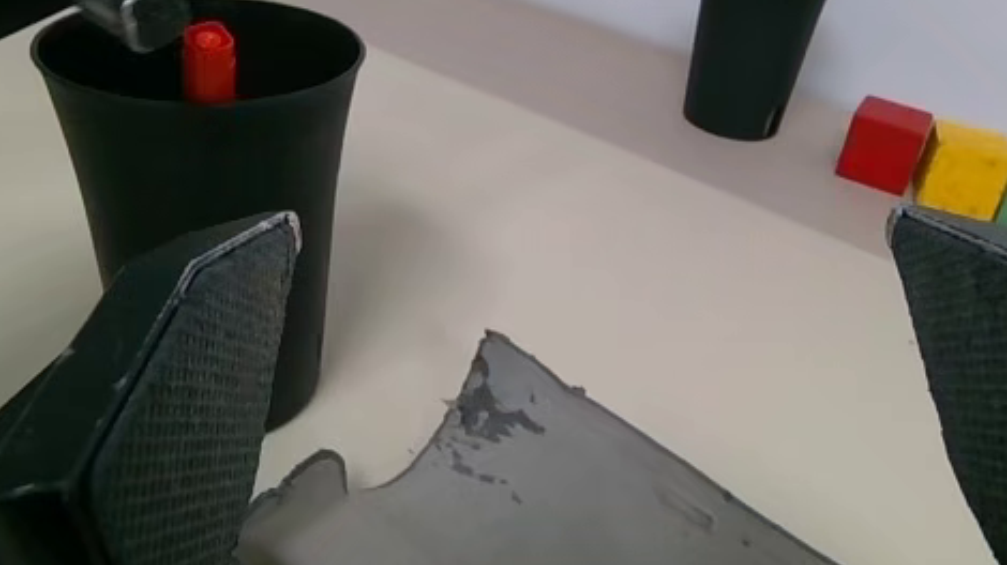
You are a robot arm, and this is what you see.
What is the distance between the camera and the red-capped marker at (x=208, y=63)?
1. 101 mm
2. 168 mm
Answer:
2
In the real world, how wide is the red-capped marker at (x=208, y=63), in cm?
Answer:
1.1 cm
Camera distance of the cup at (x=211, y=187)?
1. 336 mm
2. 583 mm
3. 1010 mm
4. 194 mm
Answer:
4
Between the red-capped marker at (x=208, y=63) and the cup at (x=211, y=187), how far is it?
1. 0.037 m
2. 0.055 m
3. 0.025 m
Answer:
1
